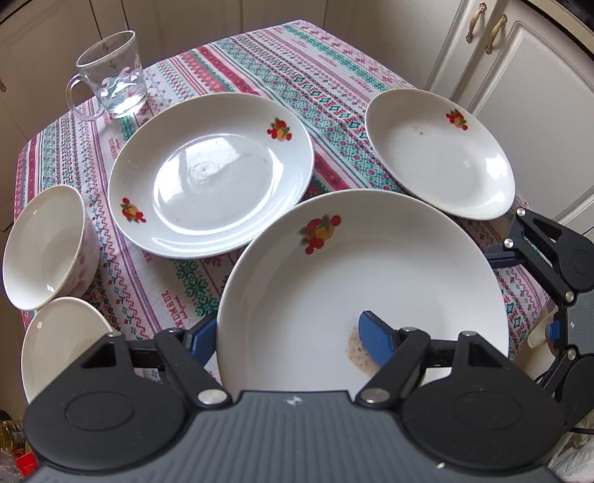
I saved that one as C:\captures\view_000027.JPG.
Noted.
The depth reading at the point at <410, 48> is 25.9 inches.
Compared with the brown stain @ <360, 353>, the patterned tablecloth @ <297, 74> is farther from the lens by 6.5 inches.
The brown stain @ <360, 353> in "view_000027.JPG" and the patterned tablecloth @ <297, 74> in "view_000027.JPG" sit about 13.2 inches from each other.
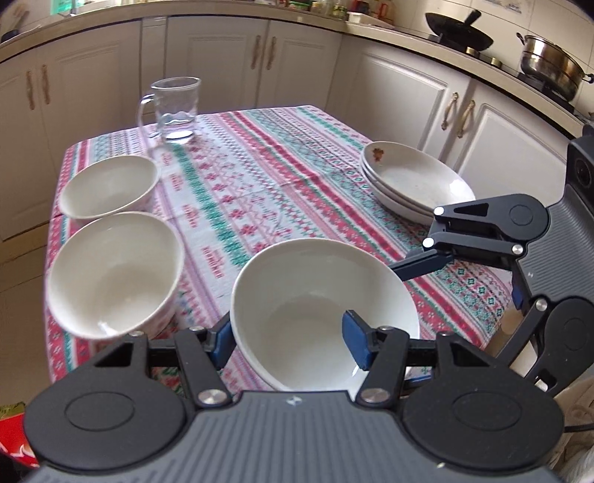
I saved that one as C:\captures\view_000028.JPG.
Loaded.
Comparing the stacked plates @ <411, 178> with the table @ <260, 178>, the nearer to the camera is the table.
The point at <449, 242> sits 6.0 inches from the camera.
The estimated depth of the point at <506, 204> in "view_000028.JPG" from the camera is 5.6 inches.
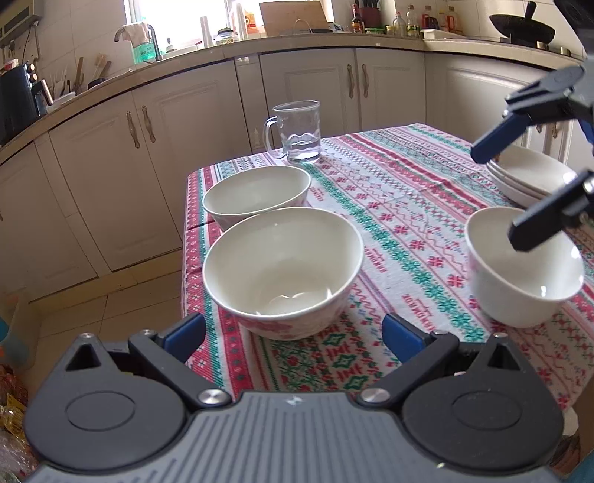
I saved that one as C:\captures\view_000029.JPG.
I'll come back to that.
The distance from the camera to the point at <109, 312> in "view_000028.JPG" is 7.1 inches.
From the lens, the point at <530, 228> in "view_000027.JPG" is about 5.7 inches away.
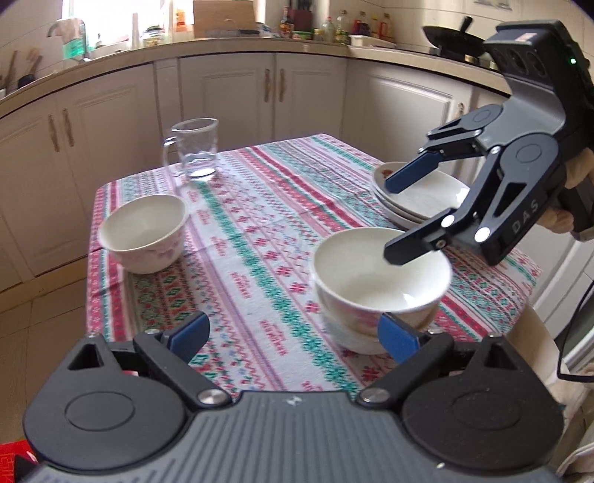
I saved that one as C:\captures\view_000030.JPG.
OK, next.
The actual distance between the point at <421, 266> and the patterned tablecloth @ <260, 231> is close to 8.1 inches.
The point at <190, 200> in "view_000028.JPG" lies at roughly 11.9 inches from the camera.
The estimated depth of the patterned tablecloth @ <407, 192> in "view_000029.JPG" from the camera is 13.0 inches.
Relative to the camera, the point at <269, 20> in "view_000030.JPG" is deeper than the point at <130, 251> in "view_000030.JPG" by 35.3 inches.
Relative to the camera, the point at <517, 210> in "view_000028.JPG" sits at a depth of 5.3 inches.
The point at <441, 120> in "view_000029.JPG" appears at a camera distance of 40.5 inches.
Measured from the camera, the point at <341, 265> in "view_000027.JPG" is 6.4 inches away.
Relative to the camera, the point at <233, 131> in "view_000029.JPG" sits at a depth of 36.3 inches.
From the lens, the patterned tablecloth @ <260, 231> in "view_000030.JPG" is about 13.9 inches away.
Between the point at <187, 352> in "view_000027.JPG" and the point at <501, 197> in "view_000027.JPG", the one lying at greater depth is the point at <501, 197> in "view_000027.JPG".
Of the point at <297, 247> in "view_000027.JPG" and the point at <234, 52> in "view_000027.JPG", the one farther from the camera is the point at <234, 52> in "view_000027.JPG".
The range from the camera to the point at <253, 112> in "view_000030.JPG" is 39.9 inches.
